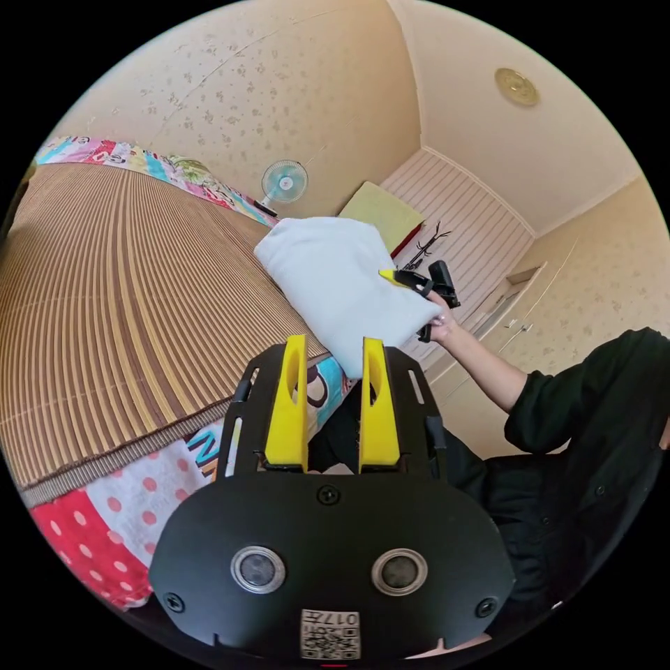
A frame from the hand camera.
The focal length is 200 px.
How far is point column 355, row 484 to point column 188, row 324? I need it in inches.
approximately 9.0 in
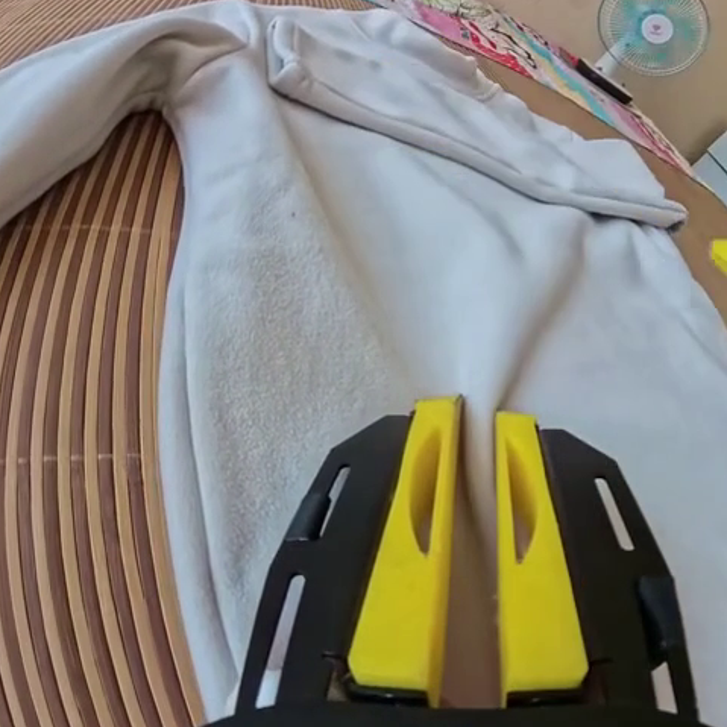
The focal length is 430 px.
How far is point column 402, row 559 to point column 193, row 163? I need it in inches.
approximately 7.5 in
